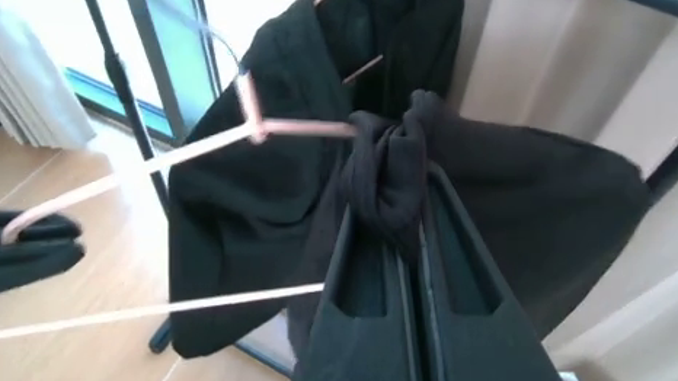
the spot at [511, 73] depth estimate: 65.7 cm.
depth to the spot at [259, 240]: 50.9 cm.
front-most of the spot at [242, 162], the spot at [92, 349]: The spot at [242, 162].
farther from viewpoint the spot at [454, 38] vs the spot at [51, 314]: The spot at [51, 314].
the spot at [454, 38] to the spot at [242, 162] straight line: 30.3 cm.
